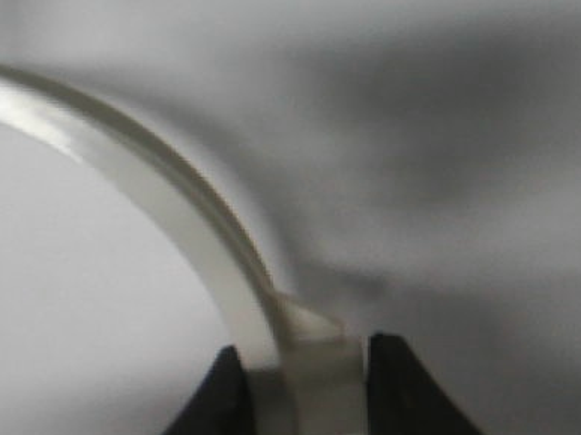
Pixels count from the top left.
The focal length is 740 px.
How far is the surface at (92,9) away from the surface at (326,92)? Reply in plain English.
My estimate is 1.8 in.

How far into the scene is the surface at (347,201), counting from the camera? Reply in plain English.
5.4 in or so.

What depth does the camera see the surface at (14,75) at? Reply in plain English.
The camera is 4.1 in from the surface at (14,75).

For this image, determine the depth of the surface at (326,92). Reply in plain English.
5.4 in or so.

